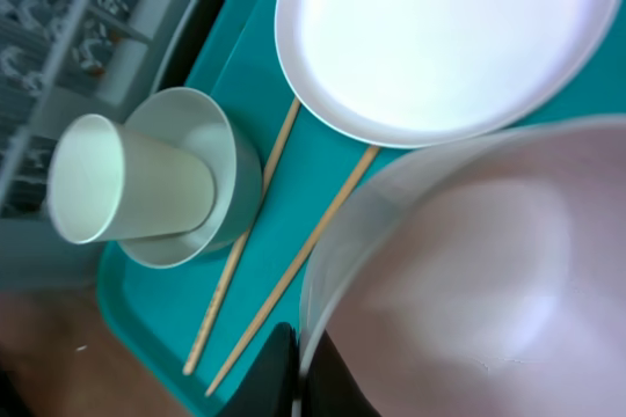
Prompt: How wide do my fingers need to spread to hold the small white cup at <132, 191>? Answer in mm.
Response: Roughly 65 mm.

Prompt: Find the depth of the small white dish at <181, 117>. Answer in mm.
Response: It's 271 mm away.

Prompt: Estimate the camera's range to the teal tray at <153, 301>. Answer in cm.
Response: Its depth is about 30.8 cm.

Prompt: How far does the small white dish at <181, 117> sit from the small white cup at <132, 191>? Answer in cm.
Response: Roughly 8.5 cm in a straight line.

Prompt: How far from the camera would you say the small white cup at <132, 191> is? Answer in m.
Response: Depth: 0.208 m.

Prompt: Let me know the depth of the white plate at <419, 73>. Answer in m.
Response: I'd estimate 0.227 m.

